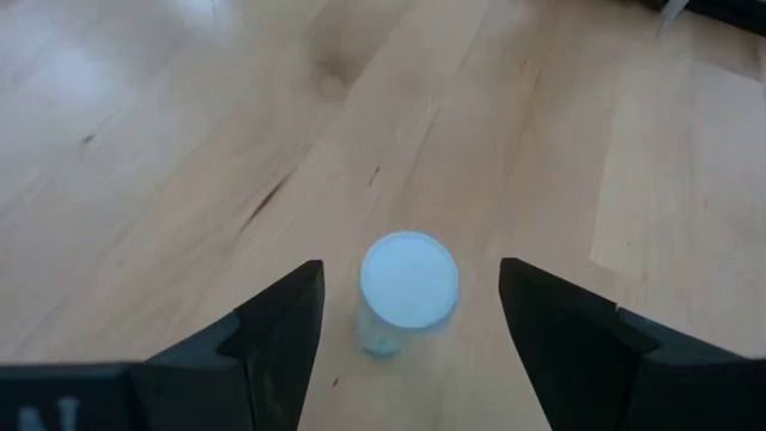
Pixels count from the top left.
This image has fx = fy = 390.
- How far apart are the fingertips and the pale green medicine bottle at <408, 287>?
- 1.0 cm
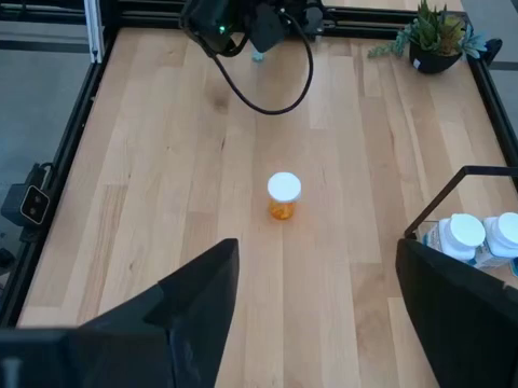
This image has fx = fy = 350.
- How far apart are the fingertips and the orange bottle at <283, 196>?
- 35.6 cm
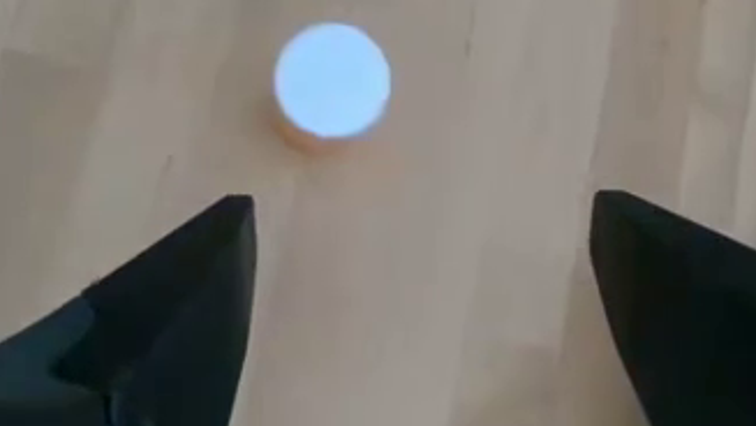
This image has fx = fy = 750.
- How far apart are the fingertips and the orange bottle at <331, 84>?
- 18.5 cm
